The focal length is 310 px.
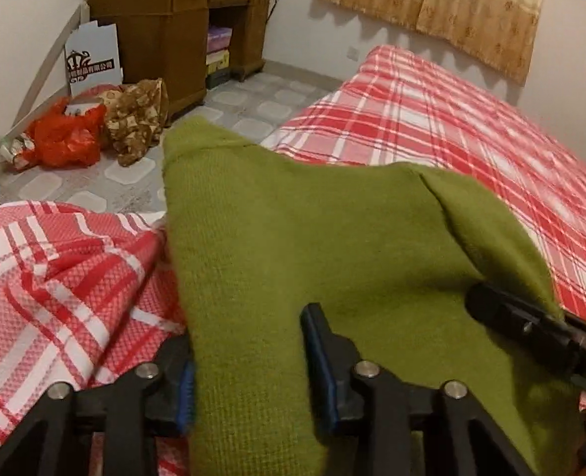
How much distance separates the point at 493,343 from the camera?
111 millimetres

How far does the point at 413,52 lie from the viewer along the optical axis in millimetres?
1594

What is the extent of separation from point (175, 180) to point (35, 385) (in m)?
0.109

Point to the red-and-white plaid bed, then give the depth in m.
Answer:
[461, 136], 0.354 m

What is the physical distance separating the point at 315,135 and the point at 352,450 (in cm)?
25.7

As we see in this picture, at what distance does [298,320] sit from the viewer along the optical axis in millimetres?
101

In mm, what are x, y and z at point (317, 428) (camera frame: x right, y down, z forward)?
(9, 53, 73)

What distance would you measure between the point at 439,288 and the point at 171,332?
0.387 feet

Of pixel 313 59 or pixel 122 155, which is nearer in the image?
pixel 122 155

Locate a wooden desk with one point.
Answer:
(174, 17)

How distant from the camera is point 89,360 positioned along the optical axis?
88 millimetres

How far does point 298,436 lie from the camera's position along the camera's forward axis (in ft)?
0.224

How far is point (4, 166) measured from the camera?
832mm

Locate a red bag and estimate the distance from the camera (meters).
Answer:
(65, 136), 0.876 meters

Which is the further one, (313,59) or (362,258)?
(313,59)

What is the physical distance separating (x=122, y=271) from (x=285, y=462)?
104 mm

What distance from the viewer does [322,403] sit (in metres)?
0.075

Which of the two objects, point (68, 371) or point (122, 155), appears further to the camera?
point (122, 155)

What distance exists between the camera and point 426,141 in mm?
299

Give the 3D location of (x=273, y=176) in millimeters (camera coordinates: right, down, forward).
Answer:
(-9, -30, 146)

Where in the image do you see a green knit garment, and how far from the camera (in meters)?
[312, 235], 0.132 meters
